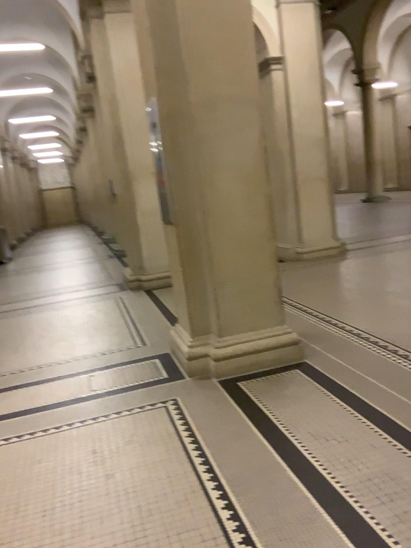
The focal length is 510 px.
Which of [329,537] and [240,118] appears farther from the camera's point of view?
[240,118]

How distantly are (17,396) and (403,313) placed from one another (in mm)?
3373

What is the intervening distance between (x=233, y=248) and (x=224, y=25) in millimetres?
1548

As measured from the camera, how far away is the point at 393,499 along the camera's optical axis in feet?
7.06

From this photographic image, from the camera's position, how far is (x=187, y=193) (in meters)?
3.74

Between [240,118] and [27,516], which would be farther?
[240,118]

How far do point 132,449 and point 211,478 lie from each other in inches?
23.0

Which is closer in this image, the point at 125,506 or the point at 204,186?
the point at 125,506

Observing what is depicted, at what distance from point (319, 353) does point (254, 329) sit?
0.56 meters

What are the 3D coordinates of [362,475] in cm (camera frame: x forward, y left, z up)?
(234, -72, -93)

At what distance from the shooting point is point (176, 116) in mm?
3640

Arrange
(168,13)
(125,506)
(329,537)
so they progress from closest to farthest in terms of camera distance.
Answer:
(329,537), (125,506), (168,13)

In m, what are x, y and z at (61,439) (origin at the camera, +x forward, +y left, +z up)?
(3.10, 0.88, -1.01)

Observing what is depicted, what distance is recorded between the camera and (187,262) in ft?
12.9

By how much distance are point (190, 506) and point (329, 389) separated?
4.61ft

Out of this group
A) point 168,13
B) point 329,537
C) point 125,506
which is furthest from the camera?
point 168,13

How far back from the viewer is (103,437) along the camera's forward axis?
121 inches

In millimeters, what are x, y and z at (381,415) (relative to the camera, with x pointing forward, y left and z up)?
(2874, -996, -801)

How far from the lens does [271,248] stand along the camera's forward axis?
388cm

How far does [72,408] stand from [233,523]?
176cm

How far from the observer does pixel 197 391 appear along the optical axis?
3.60 metres

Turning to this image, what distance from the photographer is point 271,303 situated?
12.8ft

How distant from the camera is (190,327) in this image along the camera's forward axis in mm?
4037
